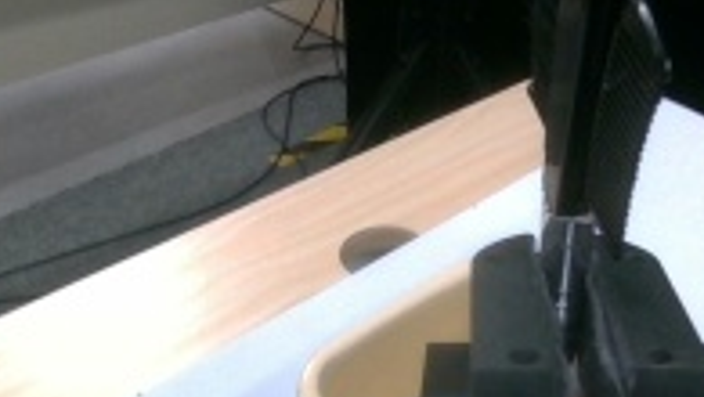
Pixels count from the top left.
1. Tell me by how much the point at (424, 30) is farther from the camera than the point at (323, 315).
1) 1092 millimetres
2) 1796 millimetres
1) 1092 millimetres
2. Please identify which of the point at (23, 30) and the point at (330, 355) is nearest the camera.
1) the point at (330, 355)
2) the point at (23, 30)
1) the point at (330, 355)
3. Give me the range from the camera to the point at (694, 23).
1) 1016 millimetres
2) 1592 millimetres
1) 1016 millimetres
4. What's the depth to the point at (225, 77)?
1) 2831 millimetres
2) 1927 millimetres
2) 1927 millimetres
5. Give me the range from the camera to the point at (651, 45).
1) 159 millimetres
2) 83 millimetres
2) 83 millimetres
